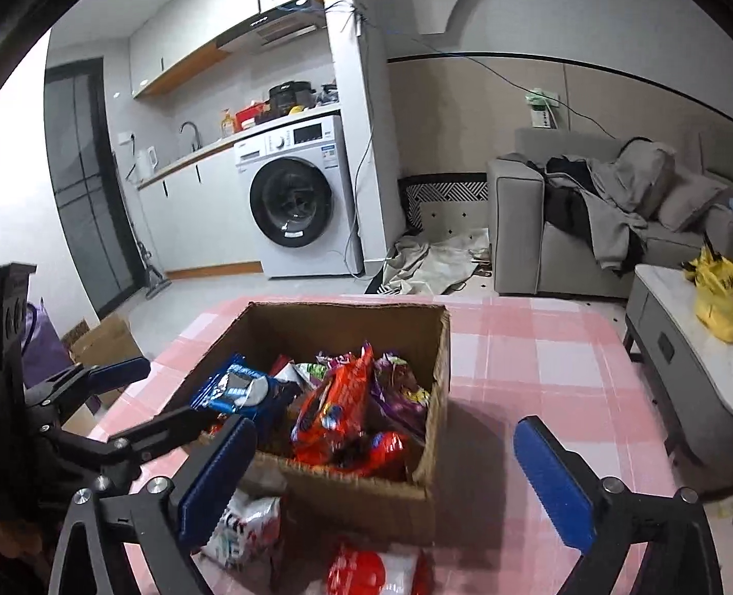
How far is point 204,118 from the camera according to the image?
2496mm

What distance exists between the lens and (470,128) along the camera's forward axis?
2134 mm

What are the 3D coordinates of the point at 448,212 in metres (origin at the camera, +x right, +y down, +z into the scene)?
(0.659, -0.702, 2.456)

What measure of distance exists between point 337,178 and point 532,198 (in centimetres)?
105.2

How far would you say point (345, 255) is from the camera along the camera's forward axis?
76.66 inches

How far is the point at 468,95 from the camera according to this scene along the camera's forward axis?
200.9cm

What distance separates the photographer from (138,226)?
250.7 centimetres

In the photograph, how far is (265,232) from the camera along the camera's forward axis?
2046 millimetres

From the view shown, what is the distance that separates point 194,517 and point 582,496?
10.4 centimetres

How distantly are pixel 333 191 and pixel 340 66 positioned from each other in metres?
0.755

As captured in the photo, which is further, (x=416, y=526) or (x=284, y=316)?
(x=284, y=316)

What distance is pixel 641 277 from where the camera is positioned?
73.9cm

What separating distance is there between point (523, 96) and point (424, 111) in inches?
31.99

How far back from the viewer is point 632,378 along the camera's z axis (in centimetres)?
30.3

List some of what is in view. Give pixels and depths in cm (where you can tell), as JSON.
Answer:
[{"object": "blue Oreo pack", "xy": [242, 390], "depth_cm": 24.6}, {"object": "cardboard box", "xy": [437, 356]}, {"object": "low white side table", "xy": [704, 356]}, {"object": "red Oreo pack", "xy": [335, 408], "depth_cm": 21.0}, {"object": "noodle packet", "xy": [248, 531], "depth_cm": 17.4}]

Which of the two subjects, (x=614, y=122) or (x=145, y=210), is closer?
(x=614, y=122)

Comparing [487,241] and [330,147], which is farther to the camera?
[487,241]

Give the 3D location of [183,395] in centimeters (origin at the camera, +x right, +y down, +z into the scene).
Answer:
(-17.4, 8.7, 25.1)
